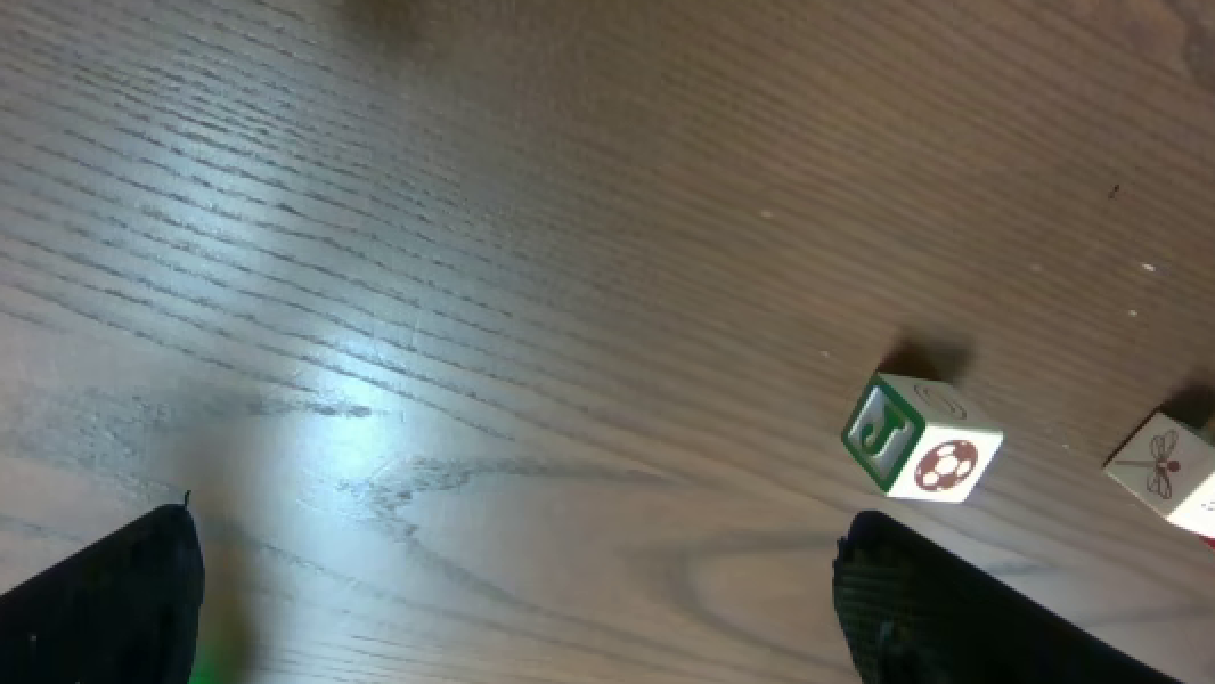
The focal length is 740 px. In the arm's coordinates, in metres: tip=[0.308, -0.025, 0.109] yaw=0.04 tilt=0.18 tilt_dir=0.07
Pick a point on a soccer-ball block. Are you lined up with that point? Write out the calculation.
Soccer-ball block: pixel (922, 441)
Where the gripper would land: (437, 222)
Offset right in the image: about 0.141 m
Offset up in the image: about -0.068 m
Image right, in the arm's axes = (cos(yaw), sin(yaw)) = (cos(0.04), sin(0.04)) = (0.999, 0.040)
Image up, in the arm's axes = (-sin(yaw), cos(yaw)) = (-0.040, 0.999)
Move = offset right * image right + offset up * image up = 0.141 * (0.999, 0.040) + (-0.068) * (-0.040, 0.999) = (0.144, -0.062) m
Target = tip + move = (0.308, -0.025) + (0.144, -0.062) = (0.452, -0.087) m
Distance to move = sqrt(0.144^2 + (-0.062)^2) = 0.157 m
Lined up (within 0.02 m)? 0.157 >= 0.02, so no
